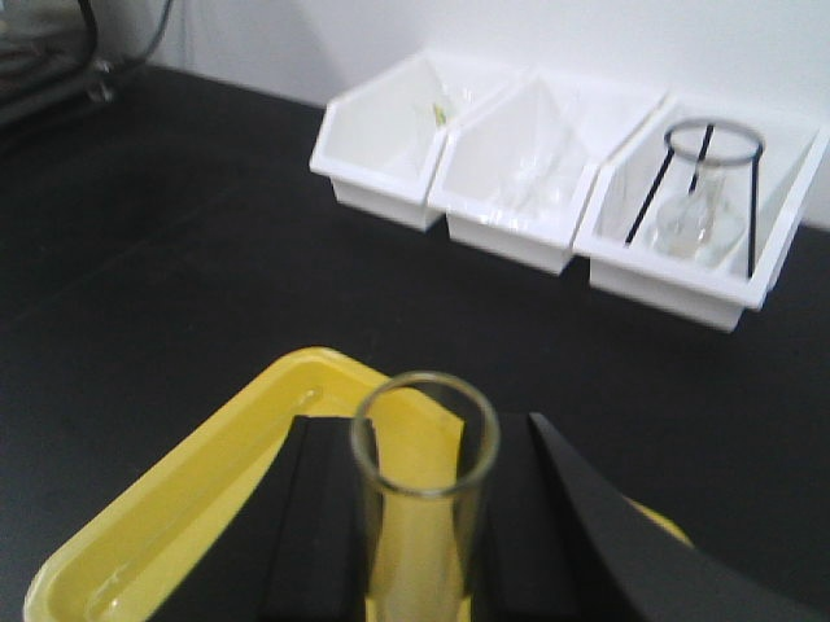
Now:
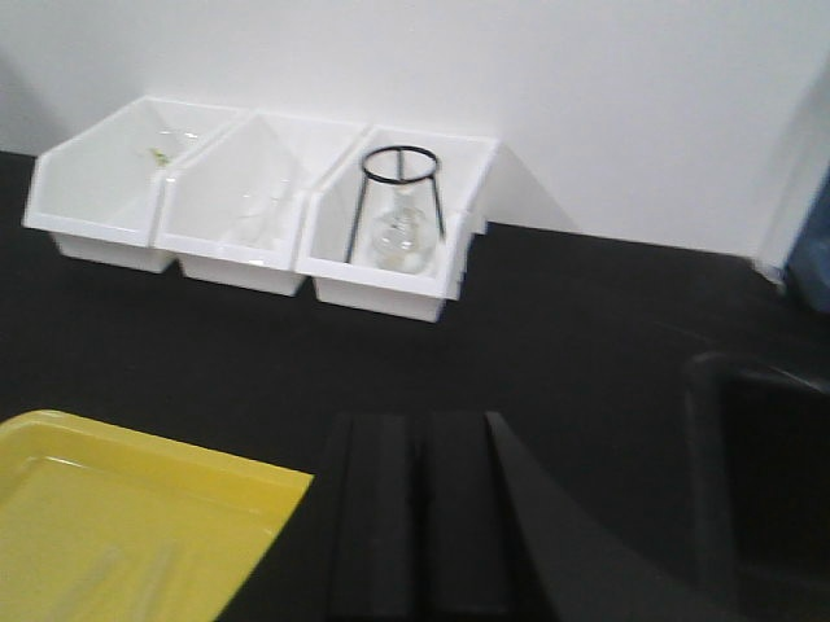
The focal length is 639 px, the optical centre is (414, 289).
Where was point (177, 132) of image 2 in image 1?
[452, 90]
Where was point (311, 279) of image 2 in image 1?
[585, 260]
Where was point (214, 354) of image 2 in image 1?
[477, 322]
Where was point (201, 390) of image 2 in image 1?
[464, 357]
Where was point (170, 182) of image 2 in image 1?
[450, 140]
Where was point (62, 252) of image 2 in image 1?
[337, 197]
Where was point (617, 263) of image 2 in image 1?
out of view
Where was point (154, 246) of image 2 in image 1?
[427, 204]
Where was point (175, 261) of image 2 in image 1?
[443, 220]
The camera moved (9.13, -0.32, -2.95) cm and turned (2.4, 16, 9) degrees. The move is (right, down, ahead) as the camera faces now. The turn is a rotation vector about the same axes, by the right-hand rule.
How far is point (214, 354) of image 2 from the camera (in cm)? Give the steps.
In image 1: (477, 322)
Lens distortion: small
With the camera's turn undone = (477, 322) rotated by (-2.4, -16, -9) degrees = (304, 353)
Disparity in x = 304 - 214 = 90 px
Pixels from centre = 304 - 414 = -110 px
Depth = (focal length * move right - pixels from centre * move ahead) / disparity = (639 * 9.13 - (-110) * (-2.95)) / 90 = (5834.07 - 324.5) / 90 = 5509.57 / 90 = 61.2 cm
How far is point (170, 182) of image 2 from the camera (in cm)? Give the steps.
In image 1: (450, 140)
Lens distortion: small
With the camera's turn undone = (450, 140) rotated by (-2.4, -16, -9) degrees = (248, 175)
Disparity in x = 248 - 170 = 78 px
Pixels from centre = 248 - 414 = -166 px
Depth = (focal length * move right - pixels from centre * move ahead) / disparity = (639 * 9.13 - (-166) * (-2.95)) / 78 = (5834.07 - 489.7) / 78 = 5344.37 / 78 = 68.5 cm
